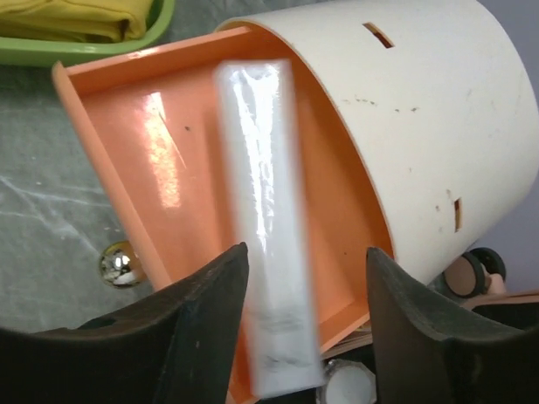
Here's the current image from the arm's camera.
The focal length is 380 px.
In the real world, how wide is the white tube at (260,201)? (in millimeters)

approx. 37 millimeters

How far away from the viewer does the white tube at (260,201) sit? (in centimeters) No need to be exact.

approx. 20 centimeters

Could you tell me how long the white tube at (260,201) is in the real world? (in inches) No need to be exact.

approx. 7 inches

